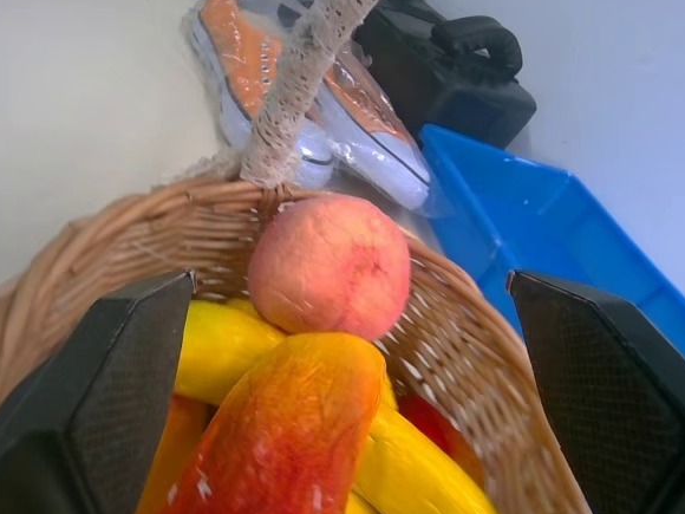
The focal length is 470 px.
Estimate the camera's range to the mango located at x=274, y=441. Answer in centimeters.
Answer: 12.3 cm
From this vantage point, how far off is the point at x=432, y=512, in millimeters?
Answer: 170 mm
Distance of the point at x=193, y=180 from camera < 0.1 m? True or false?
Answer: false
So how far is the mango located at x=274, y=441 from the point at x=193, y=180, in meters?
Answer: 0.108 m
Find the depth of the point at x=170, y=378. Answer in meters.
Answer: 0.086 m
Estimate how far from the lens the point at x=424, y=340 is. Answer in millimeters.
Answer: 243 mm
